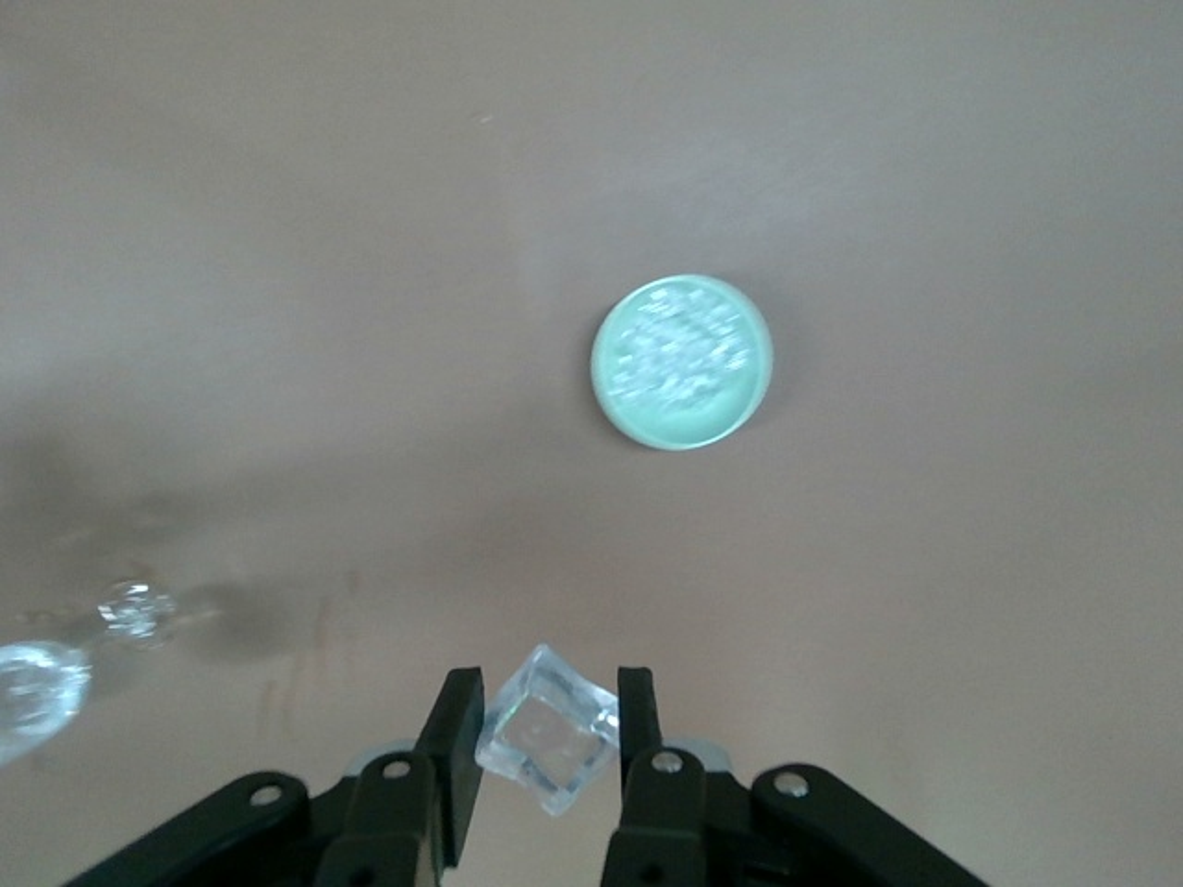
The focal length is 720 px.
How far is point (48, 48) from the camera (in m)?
0.57
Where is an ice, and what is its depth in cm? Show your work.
Pixel: (551, 725)
Opposite edges: (497, 692), (601, 770)
Apparent size = √((601 − 497)² + (770 − 692)²) = 130 px
True size ≈ 3.1 cm
Distance from the camera = focal length × true size ÷ apparent size = 720 × 3.1 ÷ 130 = 17.2 cm
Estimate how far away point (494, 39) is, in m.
0.56
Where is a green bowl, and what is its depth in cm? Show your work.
Pixel: (684, 350)
Opposite edges: (592, 363), (771, 363)
Apparent size = 771 − 592 = 179 px
True size ≈ 14.1 cm
Distance from the camera = focal length × true size ÷ apparent size = 720 × 14.1 ÷ 179 = 56.7 cm
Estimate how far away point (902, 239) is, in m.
0.58
